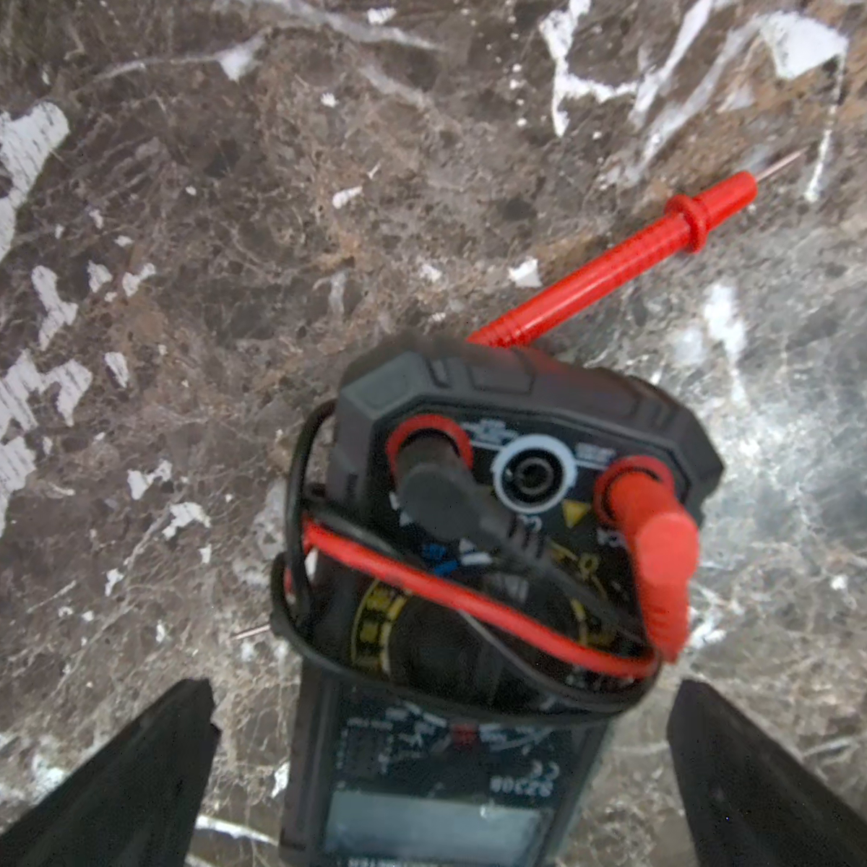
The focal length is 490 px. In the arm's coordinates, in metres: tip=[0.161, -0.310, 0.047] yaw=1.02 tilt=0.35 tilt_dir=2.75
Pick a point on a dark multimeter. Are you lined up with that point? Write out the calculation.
Dark multimeter: at (451, 778)
Where the gripper would land: (438, 707)
Gap right in the picture ≈ 0.002 m
Gap up in the picture ≈ -0.015 m
Picture right, in the arm's axes = (cos(yaw), sin(yaw)) = (cos(1.02), sin(1.02)) = (0.523, 0.852)
Picture up, in the arm's axes = (-sin(yaw), cos(yaw)) = (-0.852, 0.523)
Move = gap right × picture right + gap up × picture up = 0.002 × (0.523, 0.852) + (-0.015) × (-0.852, 0.523) = (0.014, -0.006) m
Goal = tip + move = (0.161, -0.310) + (0.014, -0.006) = (0.175, -0.316) m
Distance to move = √(0.014² + (-0.006)²) = 0.015 m
Lined up (within 0.02 m)? 0.015 < 0.02, so yes
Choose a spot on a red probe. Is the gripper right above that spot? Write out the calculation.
Red probe: at (697, 214)
Where the gripper would land: (438, 707)
Gap right in the picture ≈ 0.053 m
Gap up in the picture ≈ 0.092 m
Picture right, in the arm's axes = (cos(yaw), sin(yaw)) = (cos(1.02), sin(1.02)) = (0.523, 0.852)
Picture up, in the arm's axes = (-sin(yaw), cos(yaw)) = (-0.852, 0.523)
Move = gap right × picture right + gap up × picture up = 0.053 × (0.523, 0.852) + 0.092 × (-0.852, 0.523) = (-0.051, 0.093) m
Goal = tip + move = (0.161, -0.310) + (-0.051, 0.093) = (0.110, -0.217) m
Distance to move = √((-0.051)² + 0.093²) = 0.106 m
Lined up (within 0.02 m)? 0.106 ≥ 0.02, so no
